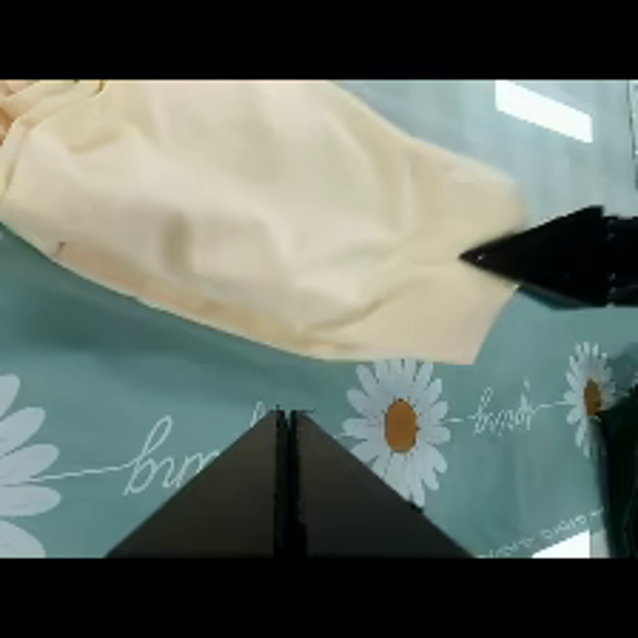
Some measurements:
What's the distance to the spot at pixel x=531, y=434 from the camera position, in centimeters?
62 centimeters
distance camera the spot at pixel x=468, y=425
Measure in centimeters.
55 centimeters
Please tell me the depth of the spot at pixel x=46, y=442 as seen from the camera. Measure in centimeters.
32 centimeters
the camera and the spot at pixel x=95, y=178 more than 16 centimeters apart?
Yes
